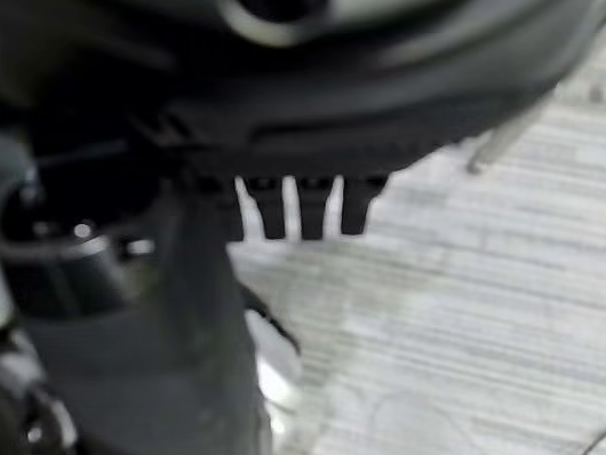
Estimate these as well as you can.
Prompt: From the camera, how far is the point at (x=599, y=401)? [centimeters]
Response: Looks like 49.8 centimeters.

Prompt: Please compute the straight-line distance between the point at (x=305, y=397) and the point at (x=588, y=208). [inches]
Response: roughly 22.9 inches

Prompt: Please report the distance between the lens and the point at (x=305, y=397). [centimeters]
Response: I'd say 57.5 centimeters.

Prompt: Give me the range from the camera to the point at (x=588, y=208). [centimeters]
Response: It's 58.4 centimeters away.

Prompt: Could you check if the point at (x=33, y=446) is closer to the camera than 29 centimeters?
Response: Yes

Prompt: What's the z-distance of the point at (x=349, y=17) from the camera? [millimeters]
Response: Approximately 46 millimeters.

